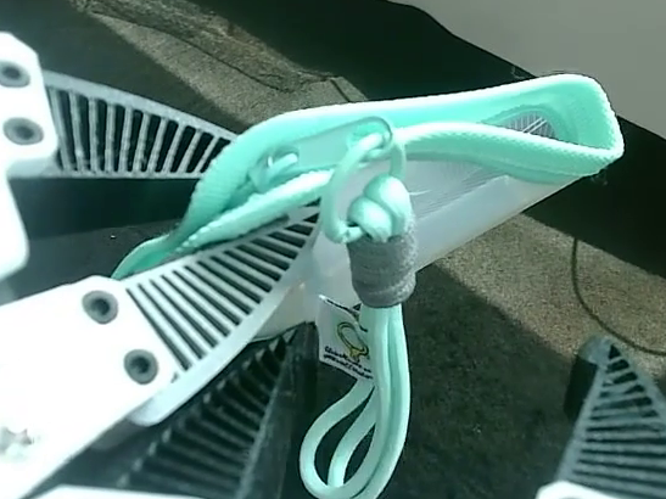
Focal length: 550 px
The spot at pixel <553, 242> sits 36.3 cm from the camera.
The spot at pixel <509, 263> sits 35.2 cm from the camera.
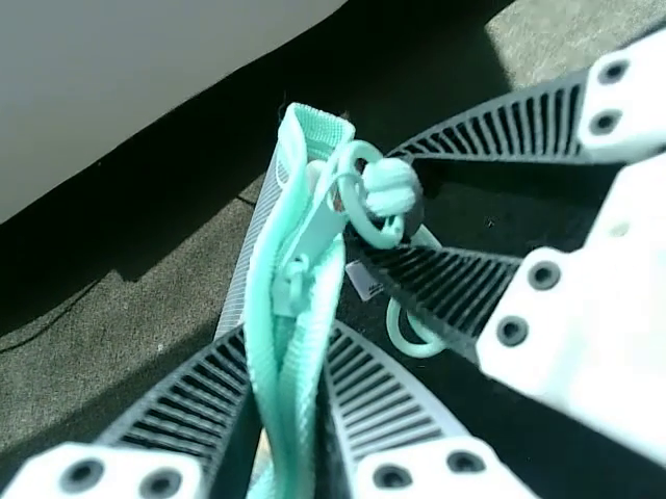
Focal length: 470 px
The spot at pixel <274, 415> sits 10.1 cm from the camera.
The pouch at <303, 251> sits 11.2 cm from the camera.
